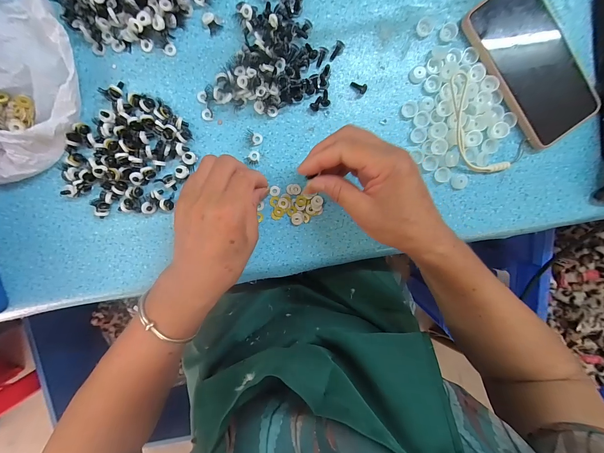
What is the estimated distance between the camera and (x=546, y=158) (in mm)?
310

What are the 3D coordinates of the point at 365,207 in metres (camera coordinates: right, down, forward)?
(0.053, -0.016, 0.228)

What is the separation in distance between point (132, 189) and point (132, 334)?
0.143 m

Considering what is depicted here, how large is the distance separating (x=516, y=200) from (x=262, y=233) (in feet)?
0.961

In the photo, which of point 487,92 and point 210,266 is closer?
point 210,266

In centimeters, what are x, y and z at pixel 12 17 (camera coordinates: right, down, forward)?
(-26.7, -19.3, 25.5)

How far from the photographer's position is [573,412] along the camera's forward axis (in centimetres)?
27.6

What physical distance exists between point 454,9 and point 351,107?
0.467 feet

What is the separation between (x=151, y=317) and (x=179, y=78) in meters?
0.236

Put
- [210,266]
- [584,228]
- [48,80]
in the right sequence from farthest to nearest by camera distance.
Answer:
[584,228] → [48,80] → [210,266]

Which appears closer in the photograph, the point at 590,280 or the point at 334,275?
the point at 334,275

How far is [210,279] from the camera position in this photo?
236 mm

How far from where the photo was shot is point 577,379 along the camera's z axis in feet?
0.890

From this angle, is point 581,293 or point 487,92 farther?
point 581,293

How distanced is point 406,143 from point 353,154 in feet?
0.393

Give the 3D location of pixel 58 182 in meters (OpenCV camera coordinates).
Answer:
(-0.256, -0.046, 0.291)

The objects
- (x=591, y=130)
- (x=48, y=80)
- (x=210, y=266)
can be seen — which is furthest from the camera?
(x=591, y=130)

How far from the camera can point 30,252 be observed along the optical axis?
0.298 metres

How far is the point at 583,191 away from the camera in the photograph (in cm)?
31.5

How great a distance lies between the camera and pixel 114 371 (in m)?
0.243

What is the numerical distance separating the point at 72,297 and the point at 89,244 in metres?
0.063

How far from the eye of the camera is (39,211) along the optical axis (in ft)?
0.966

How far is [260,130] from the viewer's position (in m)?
0.296
